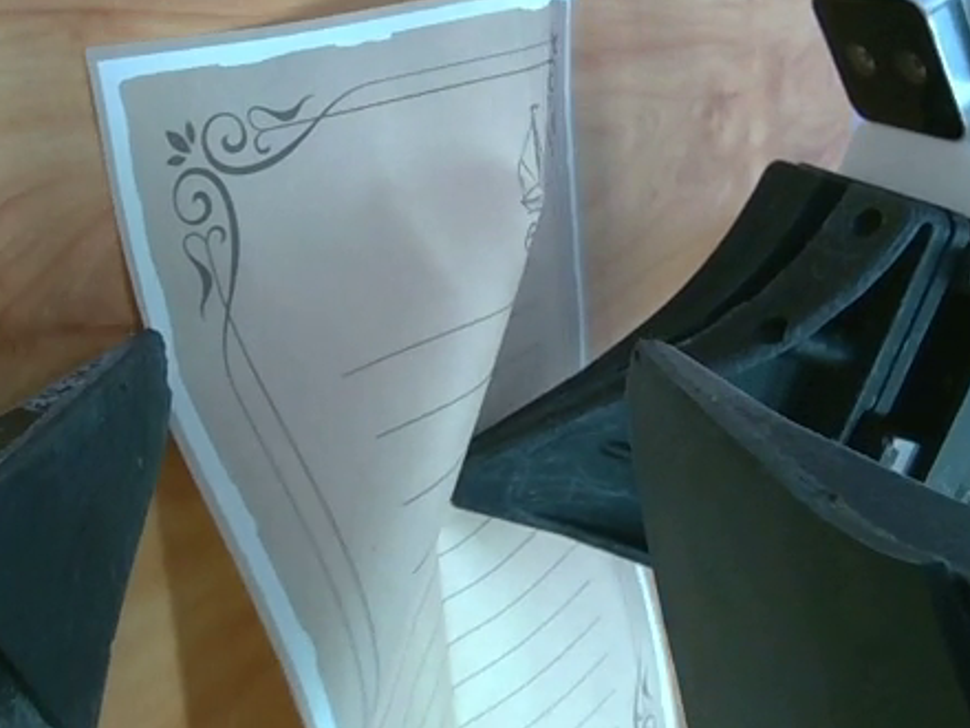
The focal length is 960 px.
What depth does the camera see the raised letter at (380, 259) at (m)? Format: JSON
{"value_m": 0.192}

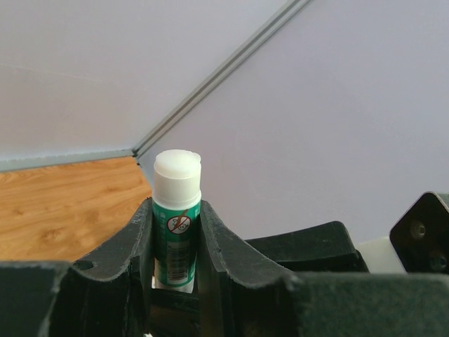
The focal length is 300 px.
What depth does the camera see the green-and-white plastic glue stick at (177, 225) at (m)? Format: JSON
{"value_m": 0.117}

